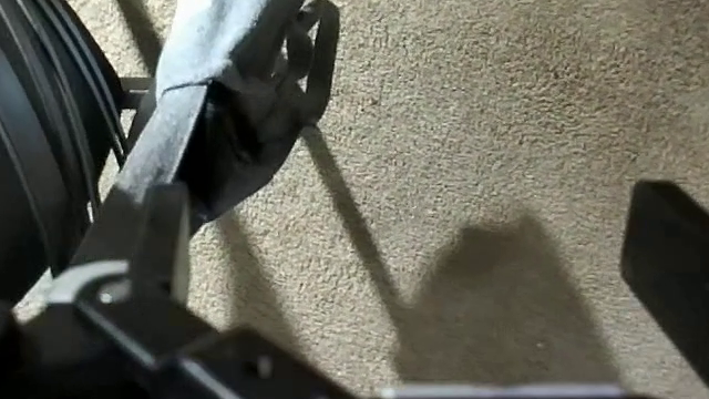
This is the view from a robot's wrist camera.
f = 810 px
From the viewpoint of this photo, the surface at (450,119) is 1.26 metres away.
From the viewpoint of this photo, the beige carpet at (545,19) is 1.19 metres away.
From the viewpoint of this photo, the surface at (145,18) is 1.16 metres away.
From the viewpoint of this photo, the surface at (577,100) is 1.25 metres away.
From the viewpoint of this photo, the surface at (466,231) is 1.34 metres away.
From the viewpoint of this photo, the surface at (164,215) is 0.14 metres away.
